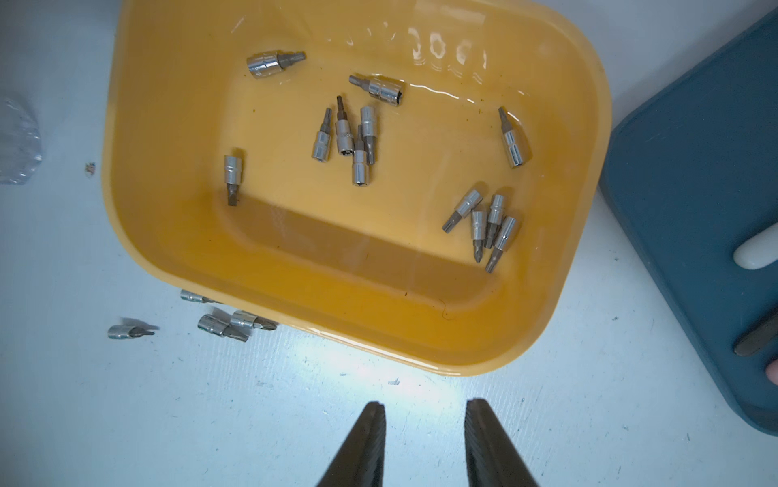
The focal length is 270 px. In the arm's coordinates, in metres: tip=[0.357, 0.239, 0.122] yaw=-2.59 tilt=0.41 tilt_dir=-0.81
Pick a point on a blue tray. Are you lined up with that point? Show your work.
Blue tray: pixel (690, 171)
Spot straight below the gripper: (415, 346)
Gap right in the picture ≈ 0.176 m
Gap up in the picture ≈ 0.096 m
Picture right, in the arm's axes = (cos(yaw), sin(yaw)) = (cos(-2.59), sin(-2.59)) = (-0.852, -0.524)
Picture up, in the arm's axes = (-sin(yaw), cos(yaw)) = (0.524, -0.852)
Move = gap right × picture right + gap up × picture up = 0.176 × (-0.852, -0.524) + 0.096 × (0.524, -0.852) = (-0.100, -0.174) m
New position = tip + move = (0.357, 0.239) + (-0.100, -0.174) = (0.257, 0.065) m
Distance to move = √((-0.100)² + (-0.174)²) = 0.201 m
Lined up (within 0.02 m)? 0.201 ≥ 0.02, so no
